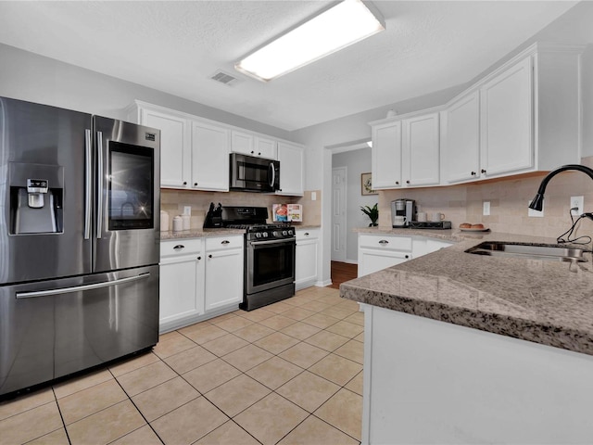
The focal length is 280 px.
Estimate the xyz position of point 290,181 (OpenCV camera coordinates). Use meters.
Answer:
(-0.09, -0.60, 4.16)

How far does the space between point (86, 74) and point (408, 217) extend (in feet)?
11.5

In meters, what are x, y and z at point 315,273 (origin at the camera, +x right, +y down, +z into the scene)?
(0.28, 0.76, 4.18)

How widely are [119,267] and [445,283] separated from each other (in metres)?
2.14

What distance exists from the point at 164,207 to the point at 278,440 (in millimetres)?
2515

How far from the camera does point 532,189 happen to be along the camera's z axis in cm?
227

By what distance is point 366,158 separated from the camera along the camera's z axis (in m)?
5.86

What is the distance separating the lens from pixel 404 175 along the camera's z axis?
10.3ft

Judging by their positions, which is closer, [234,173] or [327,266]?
[234,173]

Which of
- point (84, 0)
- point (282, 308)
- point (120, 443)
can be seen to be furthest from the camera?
point (282, 308)

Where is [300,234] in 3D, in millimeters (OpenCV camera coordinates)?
(57, 159, 3895)

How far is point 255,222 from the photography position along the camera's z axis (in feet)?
12.8

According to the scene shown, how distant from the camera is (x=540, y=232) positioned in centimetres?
215

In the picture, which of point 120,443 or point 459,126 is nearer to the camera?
point 120,443

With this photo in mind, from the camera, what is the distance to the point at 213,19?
1.95 metres

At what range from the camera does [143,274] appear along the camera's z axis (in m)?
2.18

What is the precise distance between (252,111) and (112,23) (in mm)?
1854

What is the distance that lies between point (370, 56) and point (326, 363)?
8.15 feet

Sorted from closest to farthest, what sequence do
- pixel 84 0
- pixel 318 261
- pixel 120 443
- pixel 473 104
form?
pixel 120 443 → pixel 84 0 → pixel 473 104 → pixel 318 261

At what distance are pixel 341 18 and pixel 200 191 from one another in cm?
231

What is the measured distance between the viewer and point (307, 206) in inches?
172

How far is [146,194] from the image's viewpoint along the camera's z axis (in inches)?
87.8
